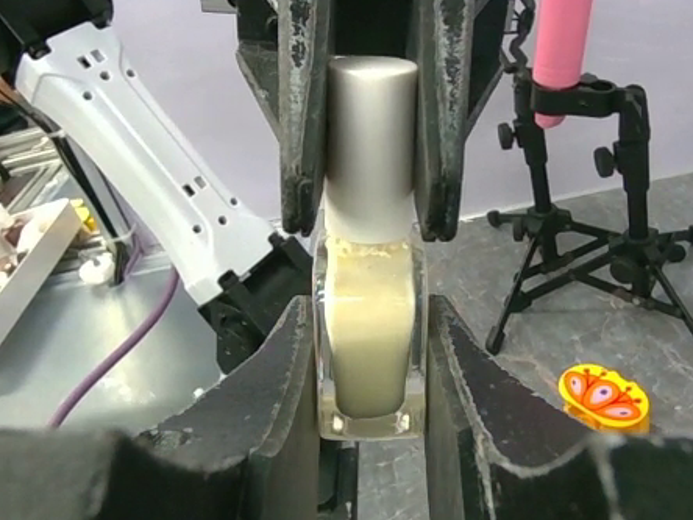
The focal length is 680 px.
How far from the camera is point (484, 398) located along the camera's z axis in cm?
8.8

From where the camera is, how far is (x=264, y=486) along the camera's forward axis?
6.8 cm

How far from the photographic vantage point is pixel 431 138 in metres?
0.104

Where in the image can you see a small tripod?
(607,245)

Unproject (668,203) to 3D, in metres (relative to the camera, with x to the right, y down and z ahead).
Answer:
(0.318, -0.055, 0.645)

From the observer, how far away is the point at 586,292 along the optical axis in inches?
22.76

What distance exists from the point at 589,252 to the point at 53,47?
44.7cm

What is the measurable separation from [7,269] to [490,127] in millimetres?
609

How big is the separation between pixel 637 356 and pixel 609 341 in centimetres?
2.7

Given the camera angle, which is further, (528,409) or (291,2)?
(291,2)

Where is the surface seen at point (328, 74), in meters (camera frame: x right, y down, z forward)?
(-0.003, -0.031, 0.113)

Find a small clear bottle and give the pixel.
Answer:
(369, 324)

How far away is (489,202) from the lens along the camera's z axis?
0.794 meters

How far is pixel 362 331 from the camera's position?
0.116m

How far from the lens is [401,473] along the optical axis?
18.99 inches

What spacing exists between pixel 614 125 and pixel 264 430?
2.279 feet

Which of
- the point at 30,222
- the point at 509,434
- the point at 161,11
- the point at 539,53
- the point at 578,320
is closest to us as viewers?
the point at 509,434

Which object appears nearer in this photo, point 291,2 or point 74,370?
point 291,2

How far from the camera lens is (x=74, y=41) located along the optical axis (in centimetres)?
43.0
